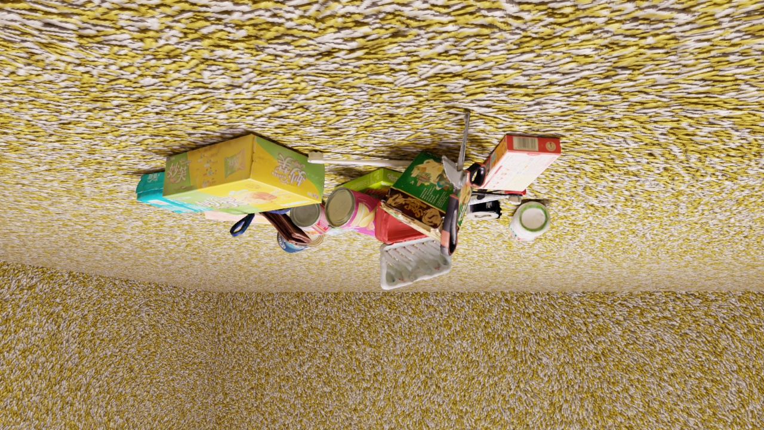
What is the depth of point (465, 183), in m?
0.72
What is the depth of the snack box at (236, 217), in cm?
119.9
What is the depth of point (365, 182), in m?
0.96
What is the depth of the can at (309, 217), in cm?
112.1
